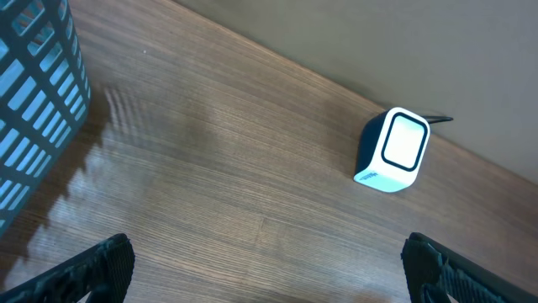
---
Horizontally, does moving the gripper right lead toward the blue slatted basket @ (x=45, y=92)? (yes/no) no
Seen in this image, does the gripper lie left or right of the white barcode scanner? left
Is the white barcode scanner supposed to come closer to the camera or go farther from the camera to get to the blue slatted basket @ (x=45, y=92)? closer
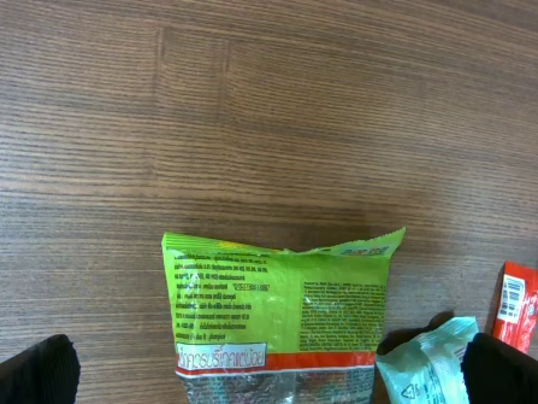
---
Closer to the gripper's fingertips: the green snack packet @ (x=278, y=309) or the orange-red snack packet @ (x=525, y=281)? the green snack packet
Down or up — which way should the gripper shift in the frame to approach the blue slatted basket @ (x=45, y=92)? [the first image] up
